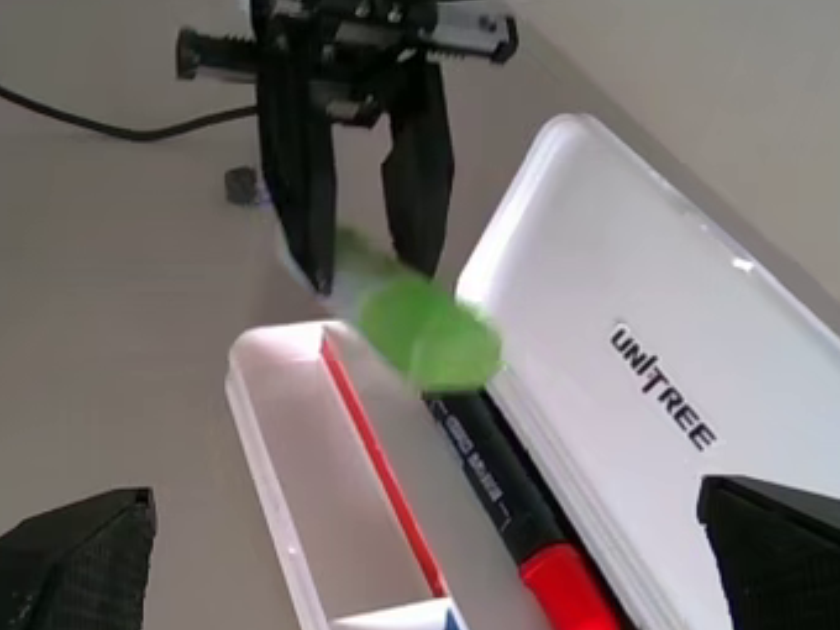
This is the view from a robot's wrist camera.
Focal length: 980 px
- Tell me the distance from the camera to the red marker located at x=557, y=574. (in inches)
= 11.1
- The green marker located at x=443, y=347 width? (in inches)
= 1.0
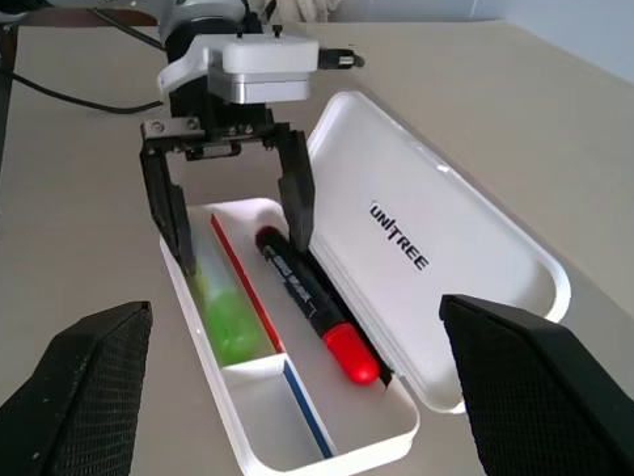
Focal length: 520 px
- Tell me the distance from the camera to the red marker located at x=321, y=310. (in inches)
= 11.5
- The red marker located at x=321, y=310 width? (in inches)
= 0.7
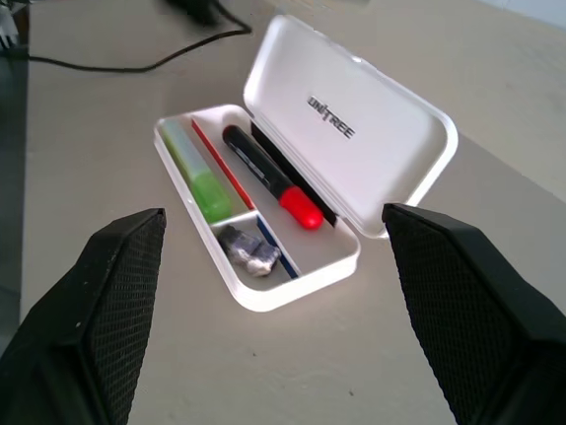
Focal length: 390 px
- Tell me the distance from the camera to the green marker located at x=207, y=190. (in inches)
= 11.0
